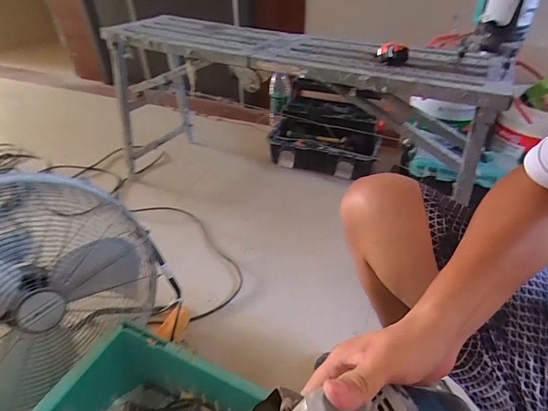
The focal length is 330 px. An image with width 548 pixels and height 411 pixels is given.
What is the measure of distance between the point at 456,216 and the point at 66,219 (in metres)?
0.65

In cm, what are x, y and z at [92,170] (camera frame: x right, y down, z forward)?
(-78.5, -15.2, 142.0)

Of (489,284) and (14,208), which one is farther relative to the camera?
(14,208)

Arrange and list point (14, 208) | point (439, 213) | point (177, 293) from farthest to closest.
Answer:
1. point (177, 293)
2. point (14, 208)
3. point (439, 213)

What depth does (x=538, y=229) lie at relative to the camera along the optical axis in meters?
0.35

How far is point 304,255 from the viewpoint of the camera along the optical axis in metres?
1.08

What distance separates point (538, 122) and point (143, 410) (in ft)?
4.46

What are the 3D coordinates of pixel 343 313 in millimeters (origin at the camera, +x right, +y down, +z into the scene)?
(197, 305, 928)

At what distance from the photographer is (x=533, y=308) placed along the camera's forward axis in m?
0.39

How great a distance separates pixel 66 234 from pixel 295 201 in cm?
78.8

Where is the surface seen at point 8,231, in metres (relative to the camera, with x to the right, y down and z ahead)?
(-0.455, 0.044, 0.562)

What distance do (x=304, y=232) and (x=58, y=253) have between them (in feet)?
2.37

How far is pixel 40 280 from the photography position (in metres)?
0.60

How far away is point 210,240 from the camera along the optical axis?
43.37 inches

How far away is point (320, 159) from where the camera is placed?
4.405 feet

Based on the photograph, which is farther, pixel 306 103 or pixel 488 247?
pixel 306 103

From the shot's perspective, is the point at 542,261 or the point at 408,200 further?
the point at 408,200

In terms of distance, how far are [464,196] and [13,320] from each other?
3.015ft

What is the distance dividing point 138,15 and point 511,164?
2.02m

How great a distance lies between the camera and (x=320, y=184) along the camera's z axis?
1.30 metres

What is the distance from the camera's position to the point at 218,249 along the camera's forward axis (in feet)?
3.54

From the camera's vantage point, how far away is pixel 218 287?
38.07 inches

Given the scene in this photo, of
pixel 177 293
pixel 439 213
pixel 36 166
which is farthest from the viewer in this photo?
pixel 36 166
